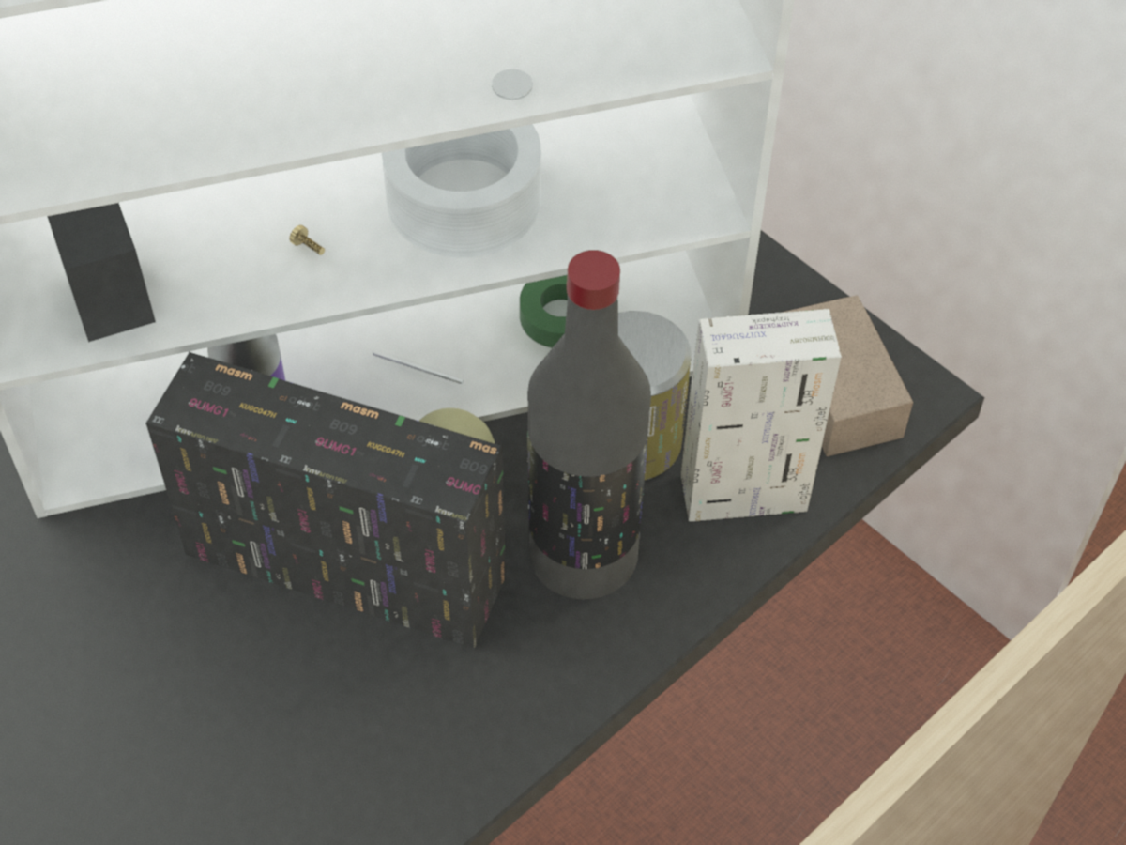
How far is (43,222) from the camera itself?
3.998 ft

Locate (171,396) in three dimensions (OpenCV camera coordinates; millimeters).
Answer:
(-247, -16, 1128)

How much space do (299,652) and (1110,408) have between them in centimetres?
91.0

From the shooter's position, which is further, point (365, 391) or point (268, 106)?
point (365, 391)

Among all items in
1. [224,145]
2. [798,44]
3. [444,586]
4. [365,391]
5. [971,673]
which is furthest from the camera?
[971,673]

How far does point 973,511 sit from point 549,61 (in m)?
1.082

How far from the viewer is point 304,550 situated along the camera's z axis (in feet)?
3.863

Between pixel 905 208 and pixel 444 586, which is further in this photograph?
pixel 905 208

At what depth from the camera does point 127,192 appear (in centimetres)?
103.8

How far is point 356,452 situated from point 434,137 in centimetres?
19.8

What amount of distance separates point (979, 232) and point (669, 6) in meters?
0.698

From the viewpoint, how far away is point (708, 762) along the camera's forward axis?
2.022m

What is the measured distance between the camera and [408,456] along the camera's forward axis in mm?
1103

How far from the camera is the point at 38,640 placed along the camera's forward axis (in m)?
1.204

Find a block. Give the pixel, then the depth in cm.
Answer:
(102,270), 111.4 cm

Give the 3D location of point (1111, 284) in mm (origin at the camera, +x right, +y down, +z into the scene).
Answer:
(504, -126, 1645)

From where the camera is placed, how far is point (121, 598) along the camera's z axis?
1.224 metres

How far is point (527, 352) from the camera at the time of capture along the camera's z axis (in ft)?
4.407
